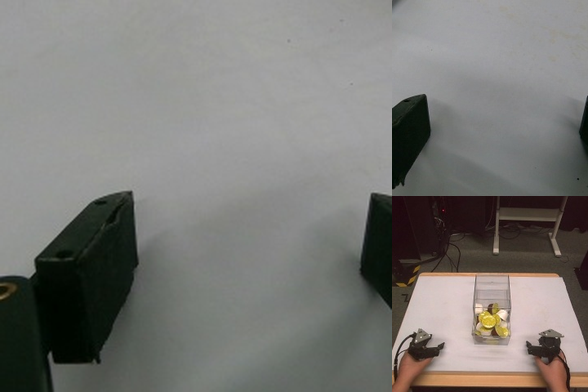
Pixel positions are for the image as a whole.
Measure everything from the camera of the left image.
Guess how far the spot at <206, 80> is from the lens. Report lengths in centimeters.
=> The spot at <206, 80> sits about 19.0cm away.
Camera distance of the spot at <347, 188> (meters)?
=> It's roughly 0.159m from the lens.
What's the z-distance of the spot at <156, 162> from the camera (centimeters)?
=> Maybe 16.6cm.
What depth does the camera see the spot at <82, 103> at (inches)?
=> 7.2in or so.
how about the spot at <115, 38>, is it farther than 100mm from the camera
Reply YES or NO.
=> YES.
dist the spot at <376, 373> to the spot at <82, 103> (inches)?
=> About 6.9in apart.
